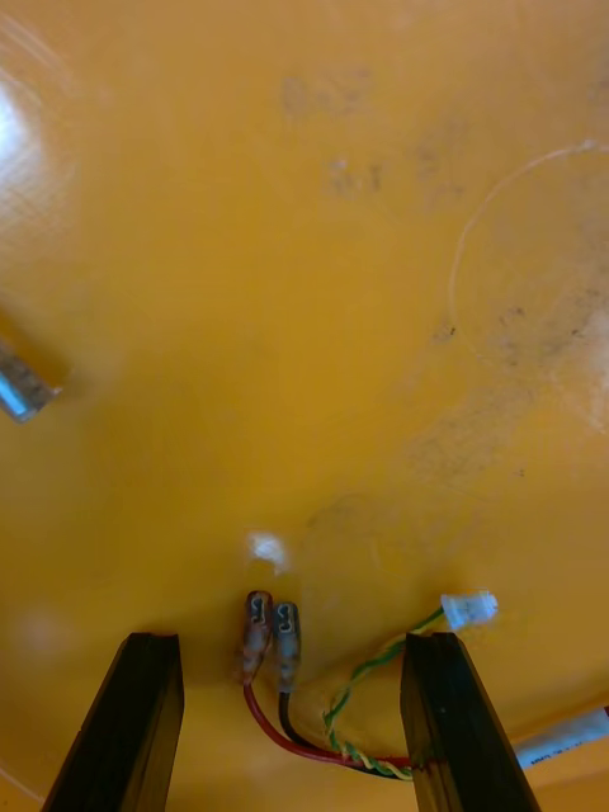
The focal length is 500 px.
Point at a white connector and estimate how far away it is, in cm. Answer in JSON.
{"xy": [457, 613], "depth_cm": 9.6}
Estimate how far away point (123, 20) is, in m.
0.054
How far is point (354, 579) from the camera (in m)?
0.093
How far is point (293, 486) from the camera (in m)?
0.083
